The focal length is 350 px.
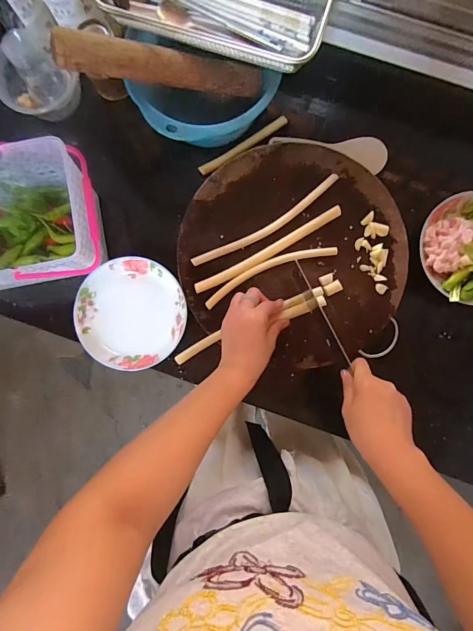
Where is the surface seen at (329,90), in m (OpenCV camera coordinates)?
(0.166, -0.402, 0.630)

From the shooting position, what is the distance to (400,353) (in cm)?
56.7

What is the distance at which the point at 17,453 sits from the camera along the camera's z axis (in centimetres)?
140.5

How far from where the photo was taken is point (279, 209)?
55.1 centimetres

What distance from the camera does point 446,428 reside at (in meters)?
0.565

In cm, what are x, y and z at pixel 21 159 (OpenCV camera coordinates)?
(-30.1, -21.9, 49.2)

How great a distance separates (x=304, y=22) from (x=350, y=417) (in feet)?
1.699

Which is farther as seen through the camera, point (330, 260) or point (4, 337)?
point (4, 337)

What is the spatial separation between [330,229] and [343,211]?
0.111ft

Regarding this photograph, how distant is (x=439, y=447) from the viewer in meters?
0.559

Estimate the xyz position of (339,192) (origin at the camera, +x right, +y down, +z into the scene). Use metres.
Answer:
(0.159, -0.189, 0.540)

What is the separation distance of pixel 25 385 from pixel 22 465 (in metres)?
0.317

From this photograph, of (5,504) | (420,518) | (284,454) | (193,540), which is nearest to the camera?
(420,518)

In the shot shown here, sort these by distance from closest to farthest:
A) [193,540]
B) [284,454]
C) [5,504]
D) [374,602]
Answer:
1. [374,602]
2. [193,540]
3. [284,454]
4. [5,504]

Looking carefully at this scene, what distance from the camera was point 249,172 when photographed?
557mm

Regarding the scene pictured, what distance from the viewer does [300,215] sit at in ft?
1.792

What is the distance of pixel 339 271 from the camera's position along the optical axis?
1.779 ft

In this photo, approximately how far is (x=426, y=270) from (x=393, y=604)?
45.3cm

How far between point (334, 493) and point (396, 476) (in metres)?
0.133

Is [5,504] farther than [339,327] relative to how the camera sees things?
Yes

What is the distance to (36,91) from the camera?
577mm

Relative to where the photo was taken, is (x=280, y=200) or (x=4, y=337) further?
(x=4, y=337)

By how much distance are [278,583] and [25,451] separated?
1487mm
